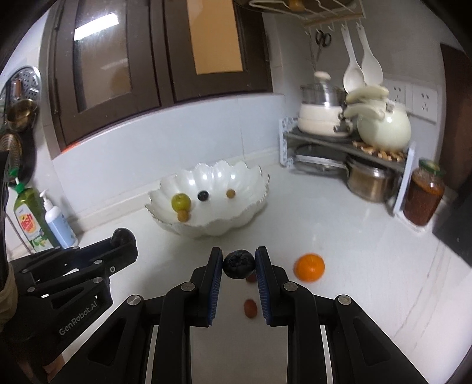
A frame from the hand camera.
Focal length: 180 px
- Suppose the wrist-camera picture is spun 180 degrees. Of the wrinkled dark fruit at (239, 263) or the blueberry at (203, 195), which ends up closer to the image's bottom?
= the blueberry
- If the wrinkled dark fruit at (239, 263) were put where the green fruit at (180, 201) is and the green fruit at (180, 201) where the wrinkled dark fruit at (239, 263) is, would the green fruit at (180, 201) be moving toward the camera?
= yes
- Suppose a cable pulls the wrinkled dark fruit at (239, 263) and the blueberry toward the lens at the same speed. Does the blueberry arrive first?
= no
